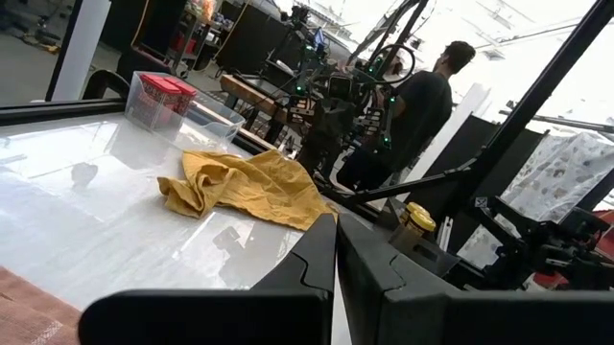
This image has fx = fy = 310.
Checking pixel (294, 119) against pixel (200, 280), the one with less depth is pixel (200, 280).
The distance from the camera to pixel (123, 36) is 3.3 m.
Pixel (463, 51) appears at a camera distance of 2.0 m.
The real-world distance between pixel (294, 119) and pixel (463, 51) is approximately 1.8 m.
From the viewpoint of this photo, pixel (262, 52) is 4.4 m away.
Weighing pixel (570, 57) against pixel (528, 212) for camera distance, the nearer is pixel (570, 57).
